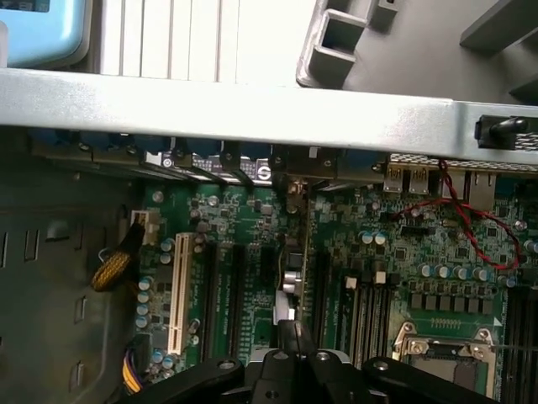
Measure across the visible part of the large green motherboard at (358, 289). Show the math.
Actual size ≈ 27.0 cm
Endpoints: (141, 279), (507, 296)
Size in the image = √((507 − 141)² + (296 − 279)²) = 366 px
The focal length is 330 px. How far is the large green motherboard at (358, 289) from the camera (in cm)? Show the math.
Distance from the camera = focal length × actual size ÷ size in the image = 330 × 27.0 ÷ 366 = 24.3 cm
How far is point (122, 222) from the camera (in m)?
0.232
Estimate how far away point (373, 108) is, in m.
0.095
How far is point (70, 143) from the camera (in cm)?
13.6
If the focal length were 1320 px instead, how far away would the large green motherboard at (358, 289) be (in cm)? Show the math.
Distance from the camera = focal length × actual size ÷ size in the image = 1320 × 27.0 ÷ 366 = 97.4 cm
